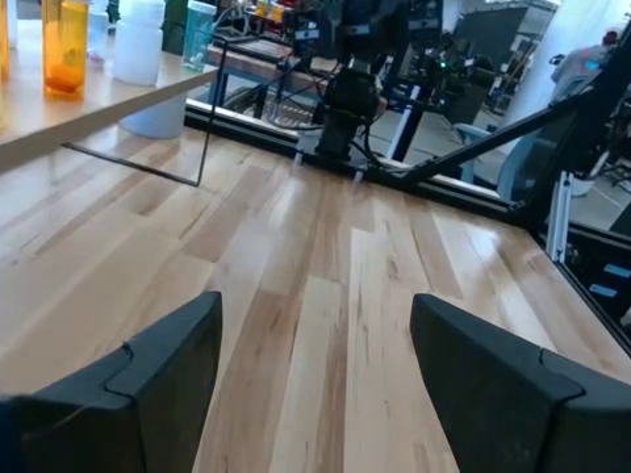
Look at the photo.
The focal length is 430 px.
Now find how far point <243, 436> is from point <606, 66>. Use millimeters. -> 706mm
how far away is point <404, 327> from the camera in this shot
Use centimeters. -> The camera is 40.1cm from point <404, 327>.
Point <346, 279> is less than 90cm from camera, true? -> yes
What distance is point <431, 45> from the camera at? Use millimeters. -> That's 543mm.
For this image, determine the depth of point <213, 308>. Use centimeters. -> That's 9.2cm.
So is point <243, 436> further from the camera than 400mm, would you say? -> no
